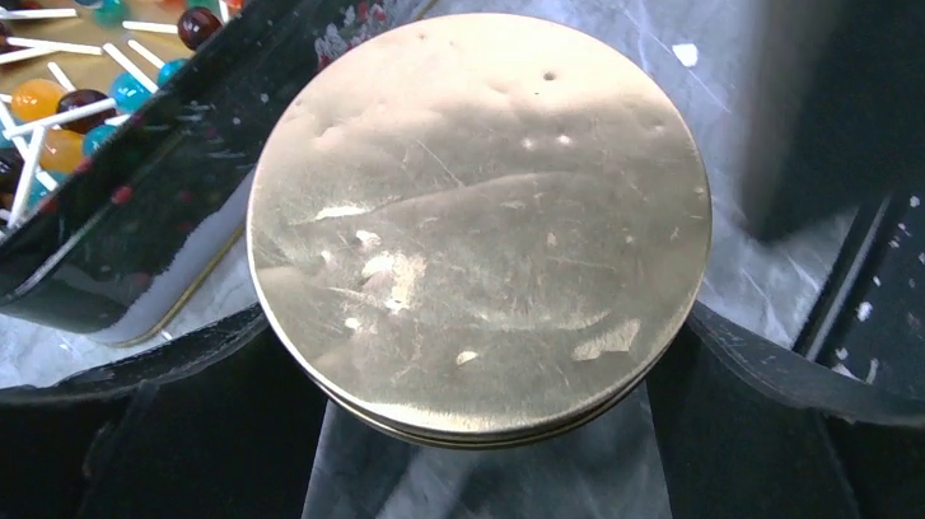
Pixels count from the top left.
**The gold lid @ (479, 206): how wide?**
About 0.079 metres.

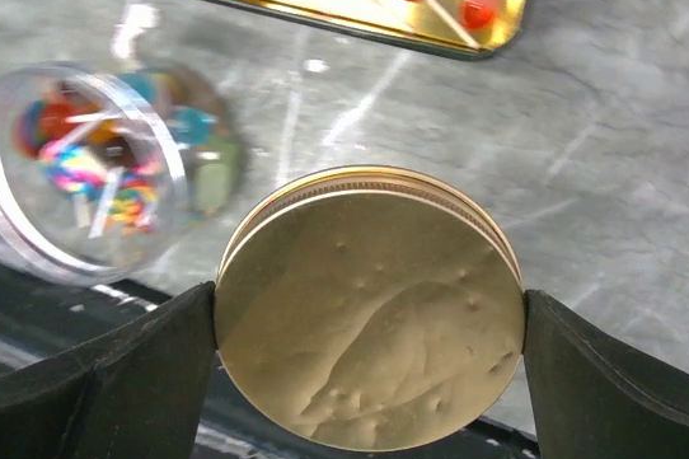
**The round gold tin: how wide?**
About 0.078 metres.

